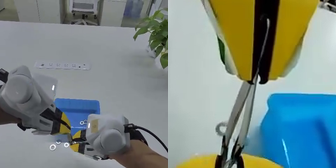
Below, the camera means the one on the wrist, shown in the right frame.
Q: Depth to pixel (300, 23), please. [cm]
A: About 6.3 cm from the camera.
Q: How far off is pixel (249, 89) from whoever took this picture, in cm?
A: Roughly 7.6 cm from the viewpoint.
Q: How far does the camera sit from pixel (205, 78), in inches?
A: Roughly 10.2 in from the viewpoint.
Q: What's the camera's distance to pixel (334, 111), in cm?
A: The camera is 23.9 cm from pixel (334, 111).
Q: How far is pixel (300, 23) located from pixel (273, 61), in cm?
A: It's about 1.8 cm.
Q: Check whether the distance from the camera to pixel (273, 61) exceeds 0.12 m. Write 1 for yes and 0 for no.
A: 0
